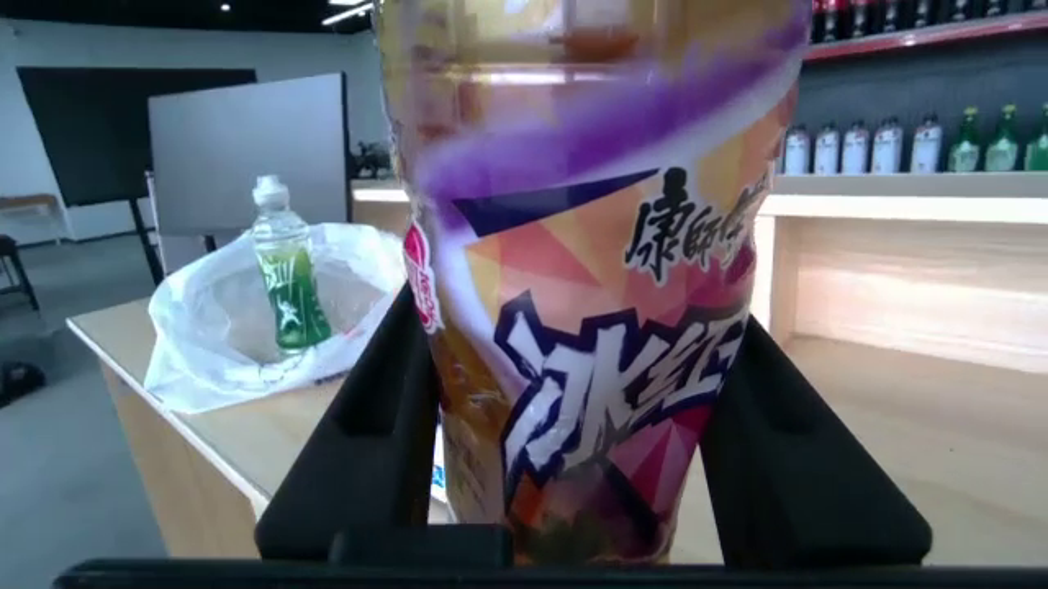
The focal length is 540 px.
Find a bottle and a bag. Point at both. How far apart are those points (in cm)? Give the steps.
Bottle: pixel (279, 229), depth ~ 67.0 cm
Bag: pixel (220, 367), depth ~ 66.5 cm
Difference across the image ~ 18.5 cm
Depth difference = 67.0 - 66.5 = 0.5 cm
Distance = sqrt(difference across the image**2 + depth difference**2) = sqrt(18.5**2 + 0.5**2) = 18.5 cm
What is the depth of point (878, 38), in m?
1.564
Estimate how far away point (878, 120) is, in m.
1.765
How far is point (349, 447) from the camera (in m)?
0.079
